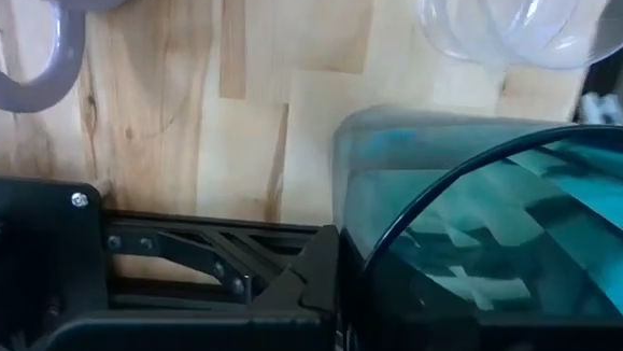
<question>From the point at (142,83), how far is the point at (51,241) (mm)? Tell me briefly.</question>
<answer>Going straight from the point at (142,83) to the point at (51,241) covers 111 mm.</answer>
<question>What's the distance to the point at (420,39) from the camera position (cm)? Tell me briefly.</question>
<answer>The point at (420,39) sits 22 cm from the camera.</answer>
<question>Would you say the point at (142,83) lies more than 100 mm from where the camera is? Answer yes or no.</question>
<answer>Yes.</answer>
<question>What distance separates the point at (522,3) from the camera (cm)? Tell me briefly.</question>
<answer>Along the camera's viewing axis, the point at (522,3) is 21 cm out.</answer>
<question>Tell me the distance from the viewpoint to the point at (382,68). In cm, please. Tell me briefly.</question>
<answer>The camera sees the point at (382,68) at a depth of 22 cm.</answer>
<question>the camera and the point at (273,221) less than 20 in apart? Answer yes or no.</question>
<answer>Yes.</answer>
